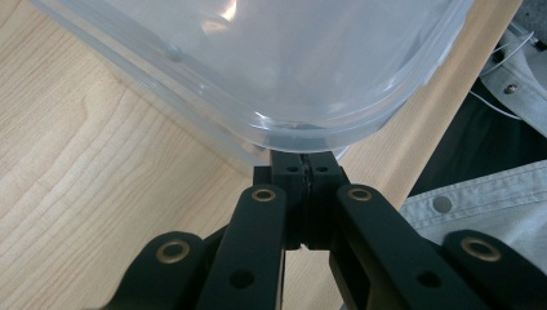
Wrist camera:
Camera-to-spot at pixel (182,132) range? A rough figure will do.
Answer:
Around 22 centimeters
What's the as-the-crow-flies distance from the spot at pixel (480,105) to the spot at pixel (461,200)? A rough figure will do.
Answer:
Around 10 centimeters
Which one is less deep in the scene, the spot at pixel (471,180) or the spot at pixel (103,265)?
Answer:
The spot at pixel (103,265)
